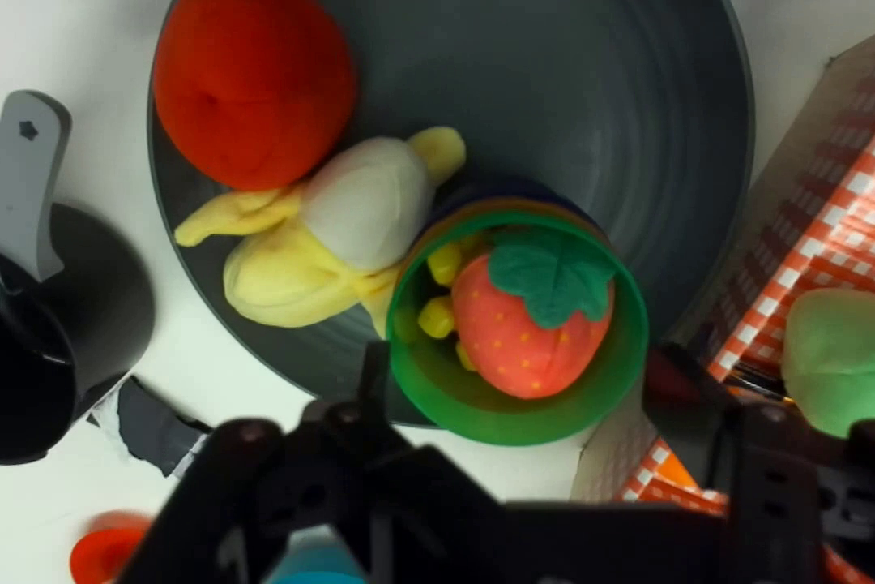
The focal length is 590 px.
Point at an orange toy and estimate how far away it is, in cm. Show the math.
Position in the image: (256, 86)
Edge pixels: (154, 95), (356, 95)
Apparent span = 356 - 154 = 202 px
Physical span ≈ 7.6 cm
Depth = focal length * physical span / apparent span = 590 * 7.6 / 202 = 22.2 cm
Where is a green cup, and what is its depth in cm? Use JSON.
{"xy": [504, 420], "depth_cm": 20.1}
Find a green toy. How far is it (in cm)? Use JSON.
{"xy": [850, 367], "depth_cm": 23.2}
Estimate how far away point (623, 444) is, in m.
0.253
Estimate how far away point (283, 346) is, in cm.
30.4
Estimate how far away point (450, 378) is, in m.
0.209
